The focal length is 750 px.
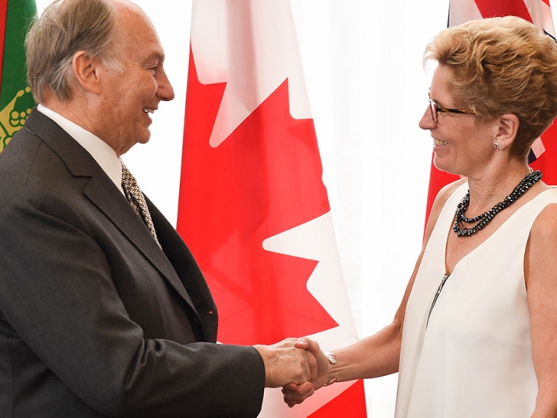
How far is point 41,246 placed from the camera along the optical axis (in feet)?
4.04

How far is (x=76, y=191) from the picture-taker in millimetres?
1332

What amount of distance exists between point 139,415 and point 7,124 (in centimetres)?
113

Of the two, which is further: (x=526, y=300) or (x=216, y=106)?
(x=216, y=106)

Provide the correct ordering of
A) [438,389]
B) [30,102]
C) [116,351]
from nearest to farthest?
1. [116,351]
2. [438,389]
3. [30,102]

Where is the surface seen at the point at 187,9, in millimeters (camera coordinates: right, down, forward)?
(-294, -641, 2470)

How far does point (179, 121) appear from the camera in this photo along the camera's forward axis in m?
2.45

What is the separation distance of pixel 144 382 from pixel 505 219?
2.53ft

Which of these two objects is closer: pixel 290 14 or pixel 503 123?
pixel 503 123

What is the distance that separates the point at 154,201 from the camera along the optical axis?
2446 millimetres

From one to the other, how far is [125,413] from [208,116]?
3.47 ft

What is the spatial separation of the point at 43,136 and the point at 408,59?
1384 mm

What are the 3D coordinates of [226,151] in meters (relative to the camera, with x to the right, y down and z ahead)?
(-0.14, -0.16, 2.11)

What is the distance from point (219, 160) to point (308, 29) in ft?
1.93

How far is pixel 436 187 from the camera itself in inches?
83.1

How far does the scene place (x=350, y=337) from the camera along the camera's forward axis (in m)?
2.08

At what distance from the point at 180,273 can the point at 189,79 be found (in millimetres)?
688

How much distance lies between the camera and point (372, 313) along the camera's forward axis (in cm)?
239

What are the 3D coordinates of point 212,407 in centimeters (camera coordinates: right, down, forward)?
(-12, 36, 133)

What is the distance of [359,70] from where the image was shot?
2.42 m

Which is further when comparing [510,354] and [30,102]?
[30,102]

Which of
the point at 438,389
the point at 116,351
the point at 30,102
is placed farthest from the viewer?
the point at 30,102

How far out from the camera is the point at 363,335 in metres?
2.40
